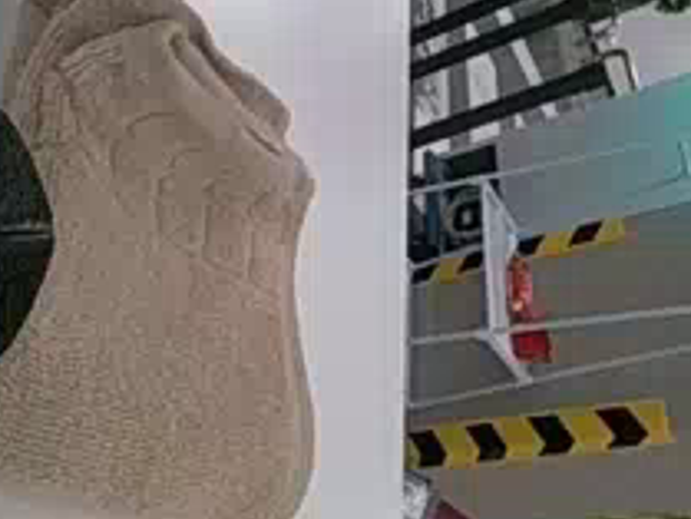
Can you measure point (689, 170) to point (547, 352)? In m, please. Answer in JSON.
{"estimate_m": 0.74}
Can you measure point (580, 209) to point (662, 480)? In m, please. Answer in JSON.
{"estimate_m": 0.86}
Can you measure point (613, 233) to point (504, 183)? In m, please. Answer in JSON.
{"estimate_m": 0.46}
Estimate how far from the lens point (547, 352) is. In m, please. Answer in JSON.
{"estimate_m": 2.00}
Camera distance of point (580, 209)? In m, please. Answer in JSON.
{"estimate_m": 2.41}
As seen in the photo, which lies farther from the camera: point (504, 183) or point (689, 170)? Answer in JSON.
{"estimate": "point (504, 183)"}
